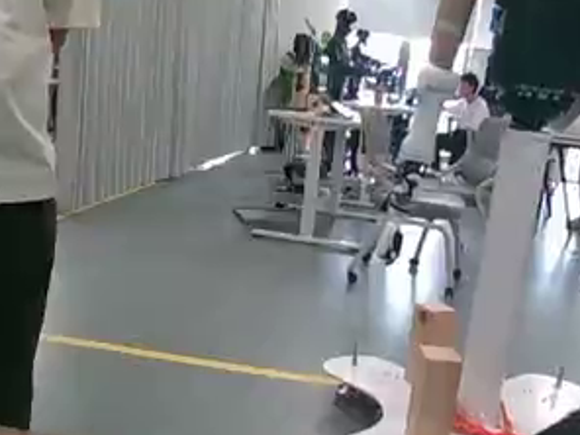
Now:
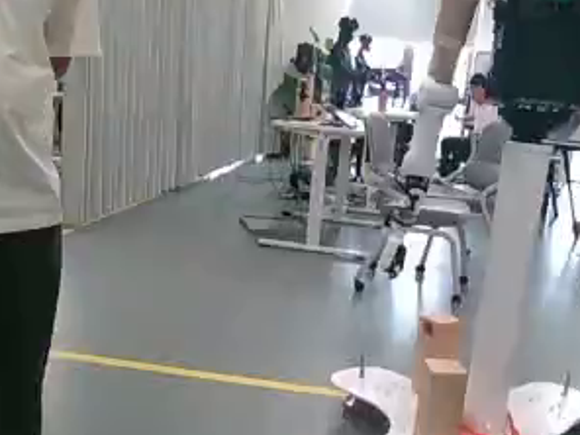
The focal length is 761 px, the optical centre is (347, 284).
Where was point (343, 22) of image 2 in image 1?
[341, 14]
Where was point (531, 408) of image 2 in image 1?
[525, 399]
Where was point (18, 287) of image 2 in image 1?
[11, 260]
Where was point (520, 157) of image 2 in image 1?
[518, 148]
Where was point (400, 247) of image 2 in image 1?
[397, 234]
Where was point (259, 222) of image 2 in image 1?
[253, 213]
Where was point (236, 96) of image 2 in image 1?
[231, 87]
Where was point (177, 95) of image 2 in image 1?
[172, 83]
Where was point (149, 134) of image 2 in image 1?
[144, 122]
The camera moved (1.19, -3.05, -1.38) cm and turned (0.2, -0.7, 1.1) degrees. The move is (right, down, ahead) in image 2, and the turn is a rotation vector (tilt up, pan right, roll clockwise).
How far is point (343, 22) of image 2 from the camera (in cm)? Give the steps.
Same point in image 1: (341, 14)
Lens distortion: small
With the camera's turn undone = (341, 14) rotated by (-0.2, 0.7, -1.1) degrees = (345, 17)
Disparity in y = 17 - 22 = -5 px, too small to triangulate
Depth by eye ≈ 589.1 cm
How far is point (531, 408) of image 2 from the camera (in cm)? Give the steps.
Same point in image 1: (525, 399)
Lens distortion: small
With the camera's turn undone = (525, 399) rotated by (-0.2, 0.7, -1.1) degrees = (537, 399)
Disparity in y = 399 - 408 = -9 px, too small to triangulate
Depth by eye ≈ 231.2 cm
